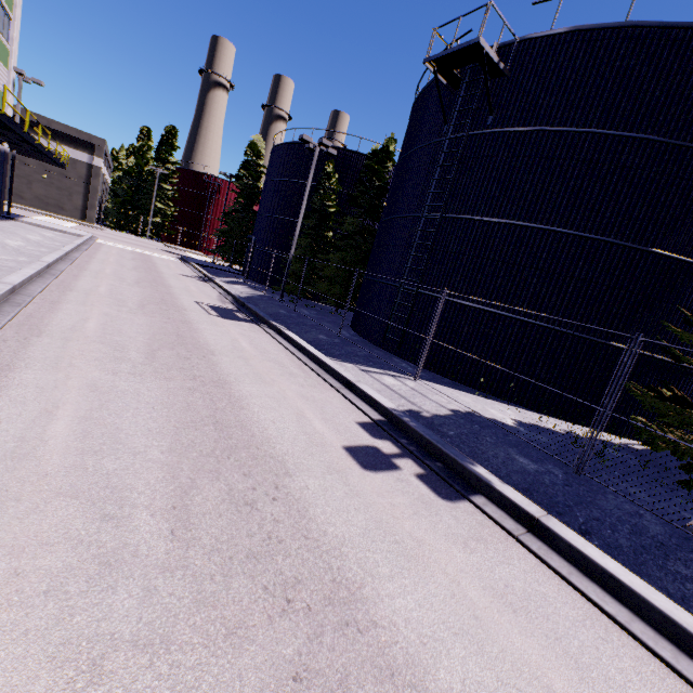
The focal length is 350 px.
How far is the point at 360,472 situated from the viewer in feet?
17.3

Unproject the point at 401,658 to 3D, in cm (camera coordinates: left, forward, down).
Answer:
(-43, 275, 248)

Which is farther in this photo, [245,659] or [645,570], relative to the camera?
[645,570]

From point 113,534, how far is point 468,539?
3966 millimetres

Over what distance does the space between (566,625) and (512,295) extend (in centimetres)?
1053

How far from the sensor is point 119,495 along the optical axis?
3553 mm

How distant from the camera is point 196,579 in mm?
2912

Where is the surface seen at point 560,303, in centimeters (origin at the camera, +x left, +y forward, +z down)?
(-722, 1170, -144)

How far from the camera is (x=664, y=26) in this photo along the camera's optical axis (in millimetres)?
10172

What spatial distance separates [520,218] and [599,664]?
39.8 feet

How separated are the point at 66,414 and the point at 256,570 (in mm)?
3461

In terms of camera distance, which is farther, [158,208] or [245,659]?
[158,208]

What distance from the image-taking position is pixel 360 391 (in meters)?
8.55

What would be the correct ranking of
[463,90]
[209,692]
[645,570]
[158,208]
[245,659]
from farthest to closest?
[158,208], [463,90], [645,570], [245,659], [209,692]

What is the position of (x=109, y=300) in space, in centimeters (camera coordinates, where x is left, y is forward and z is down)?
(759, 1111, -148)

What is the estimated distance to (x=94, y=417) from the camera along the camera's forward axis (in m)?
4.74

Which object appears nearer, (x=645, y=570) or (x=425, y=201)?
(x=645, y=570)

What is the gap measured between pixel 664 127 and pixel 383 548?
564 inches

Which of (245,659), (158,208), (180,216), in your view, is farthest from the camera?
(180,216)

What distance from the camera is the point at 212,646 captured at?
2465 mm

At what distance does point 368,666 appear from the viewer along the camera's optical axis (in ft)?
8.63

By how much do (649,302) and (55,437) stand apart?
49.8ft

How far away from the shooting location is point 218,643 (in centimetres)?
249
